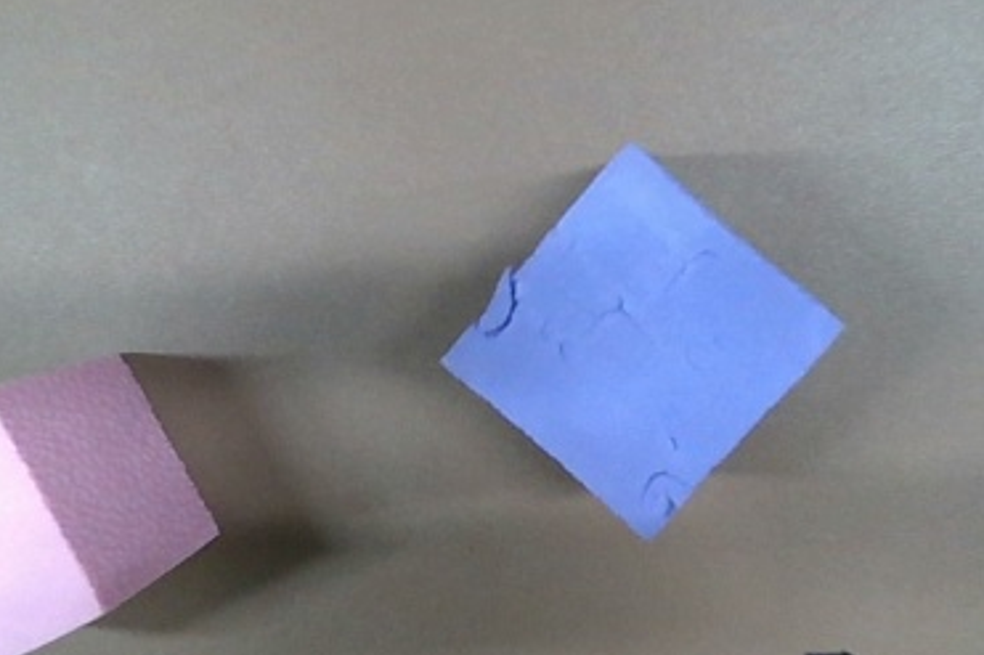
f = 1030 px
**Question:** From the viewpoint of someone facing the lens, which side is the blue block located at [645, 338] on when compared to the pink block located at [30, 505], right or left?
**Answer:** Left.

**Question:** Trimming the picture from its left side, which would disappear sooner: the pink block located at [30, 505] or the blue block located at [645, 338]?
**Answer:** The pink block.

